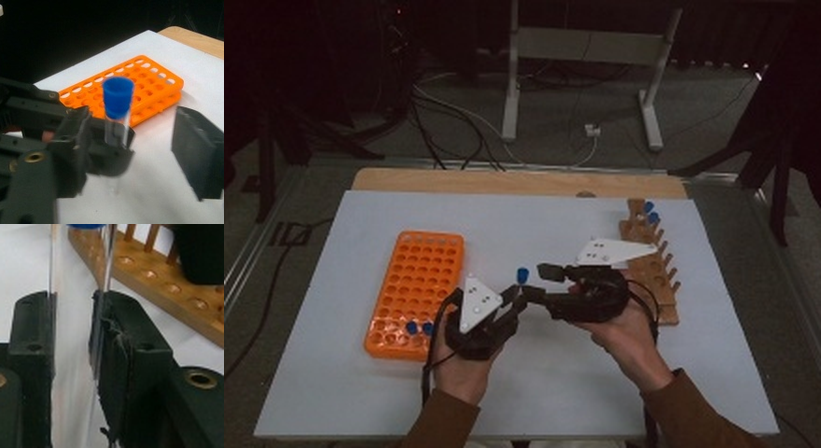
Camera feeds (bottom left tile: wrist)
Estimate depth: the blue-capped test tube at (80, 318). Tell me briefly.
=> Close to 7.7 cm.
The spot at (146, 277) vs the spot at (60, 309), which is nearer the lens? Answer in a sentence.
=> The spot at (60, 309) sits closer.
Which lies at a shorter distance from the camera: the spot at (80, 346) or the spot at (143, 294)? Tell me briefly.
=> Going with the spot at (80, 346).
please estimate depth for the spot at (182, 381)
Answer in a sentence.
=> The spot at (182, 381) sits about 7.3 cm away.
What's the depth to the spot at (89, 357)? Tell me briefly.
=> 8.4 cm or so.
